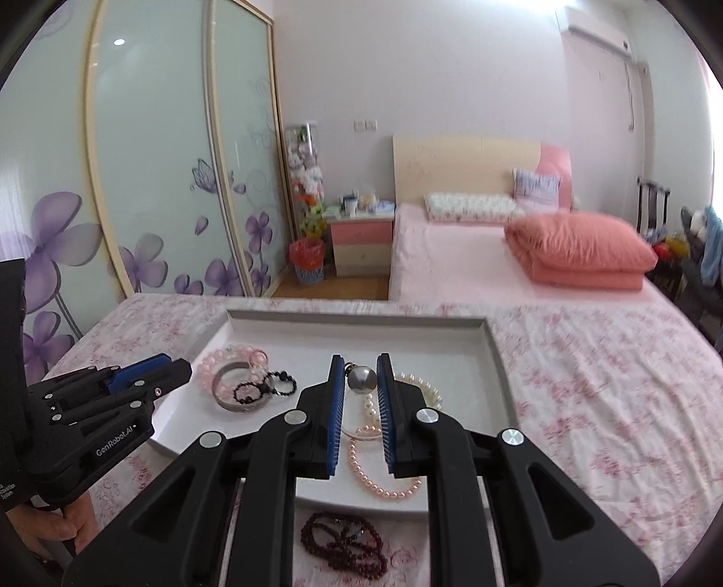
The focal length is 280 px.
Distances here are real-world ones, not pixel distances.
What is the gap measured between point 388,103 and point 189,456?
7.308ft

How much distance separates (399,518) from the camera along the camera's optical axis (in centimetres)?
13.6

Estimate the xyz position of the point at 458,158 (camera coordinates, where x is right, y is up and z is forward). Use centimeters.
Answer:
(71.7, 98.8, 178.5)

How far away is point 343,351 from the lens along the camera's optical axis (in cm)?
30.5

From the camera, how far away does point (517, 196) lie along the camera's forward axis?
1.729 metres

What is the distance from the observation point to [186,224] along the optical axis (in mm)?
1108

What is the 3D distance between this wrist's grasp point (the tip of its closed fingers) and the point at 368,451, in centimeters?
11.4

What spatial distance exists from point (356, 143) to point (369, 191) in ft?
1.311

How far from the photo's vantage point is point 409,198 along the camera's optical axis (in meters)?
1.982

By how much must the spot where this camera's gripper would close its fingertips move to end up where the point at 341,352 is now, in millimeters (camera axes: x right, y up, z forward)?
(-22, -29, 175)

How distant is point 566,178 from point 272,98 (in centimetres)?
241.2

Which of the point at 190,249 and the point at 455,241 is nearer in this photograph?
the point at 190,249

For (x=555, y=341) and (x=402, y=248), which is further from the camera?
(x=402, y=248)

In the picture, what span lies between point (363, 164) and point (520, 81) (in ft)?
4.908

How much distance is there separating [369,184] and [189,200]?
1360 mm

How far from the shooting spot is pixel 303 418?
0.075 metres

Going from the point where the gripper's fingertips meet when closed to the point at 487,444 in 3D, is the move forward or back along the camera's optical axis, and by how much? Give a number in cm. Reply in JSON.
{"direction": "back", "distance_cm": 6.2}

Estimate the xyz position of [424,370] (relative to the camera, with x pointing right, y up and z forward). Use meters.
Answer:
(0.065, -0.078, 0.271)

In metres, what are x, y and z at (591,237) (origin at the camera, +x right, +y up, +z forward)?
(0.934, 0.227, 0.827)

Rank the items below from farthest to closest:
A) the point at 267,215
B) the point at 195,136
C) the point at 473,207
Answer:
the point at 267,215
the point at 473,207
the point at 195,136

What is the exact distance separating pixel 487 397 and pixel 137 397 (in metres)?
0.269

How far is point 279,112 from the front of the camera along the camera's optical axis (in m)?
1.823

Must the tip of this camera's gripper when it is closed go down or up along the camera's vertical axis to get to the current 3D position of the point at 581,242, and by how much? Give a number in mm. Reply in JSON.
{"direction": "up", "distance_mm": 237}

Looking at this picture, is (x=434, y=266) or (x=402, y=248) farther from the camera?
(x=402, y=248)

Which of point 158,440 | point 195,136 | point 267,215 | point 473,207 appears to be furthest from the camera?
point 267,215

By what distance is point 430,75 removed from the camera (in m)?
1.559

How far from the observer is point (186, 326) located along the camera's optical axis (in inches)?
14.64
